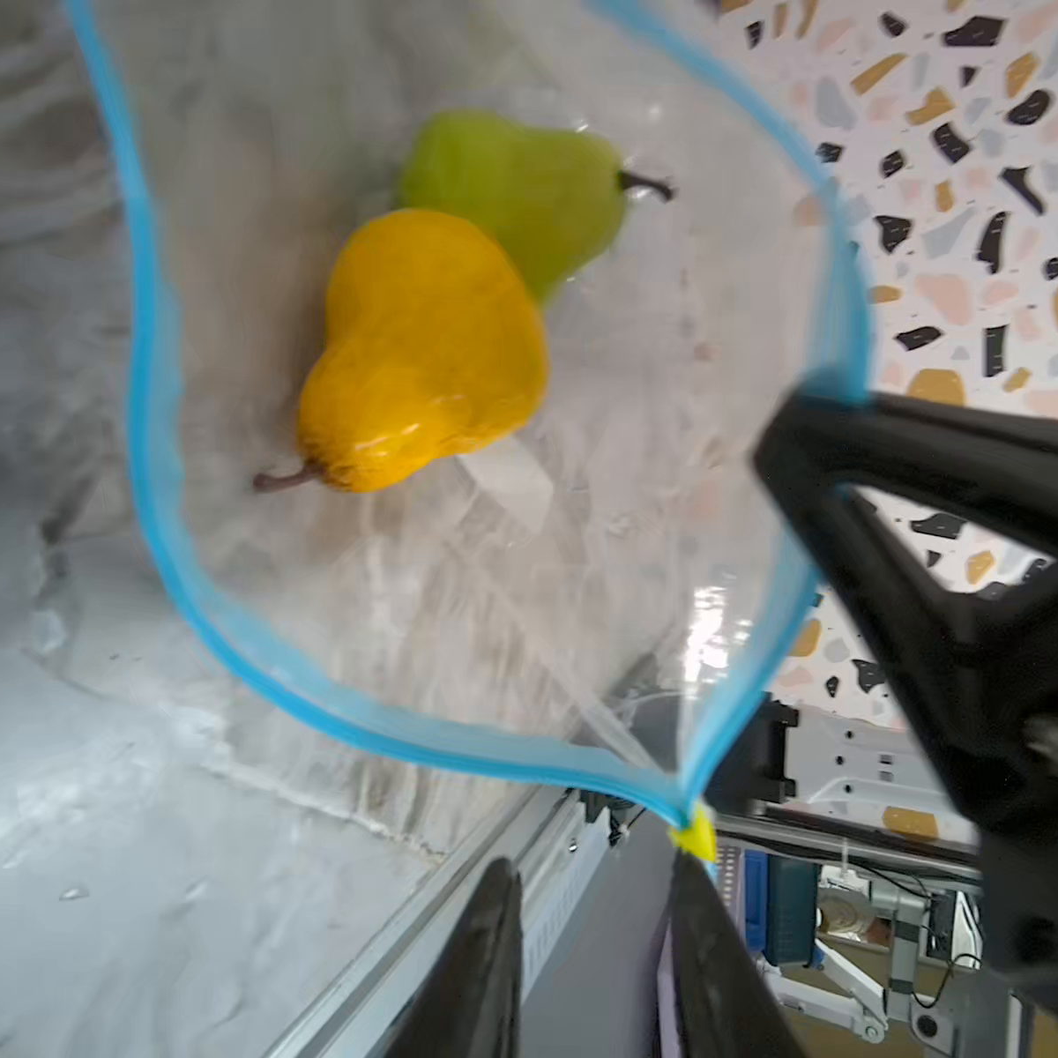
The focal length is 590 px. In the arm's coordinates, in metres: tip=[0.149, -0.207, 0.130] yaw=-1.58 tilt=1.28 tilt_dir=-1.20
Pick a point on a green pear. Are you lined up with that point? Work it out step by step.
Green pear: at (541, 185)
Where the gripper would land, going straight down: (90, 775)
Error right in the image ≈ 0.102 m
Error up in the image ≈ 0.150 m
Image right, in the arm's axes = (cos(yaw), sin(yaw)) = (cos(-1.58), sin(-1.58)) = (-0.009, -1.000)
Image up, in the arm's axes = (-sin(yaw), cos(yaw)) = (1.000, -0.009)
Move = error right × image right + error up × image up = 0.102 × (-0.009, -1.000) + 0.150 × (1.000, -0.009) = (0.149, -0.103) m
Goal = tip + move = (0.149, -0.207) + (0.149, -0.103) = (0.298, -0.310) m
Length of the move = √(0.149² + (-0.103)²) = 0.181 m
Lined up (within 0.02 m)? 0.181 ≥ 0.02, so no
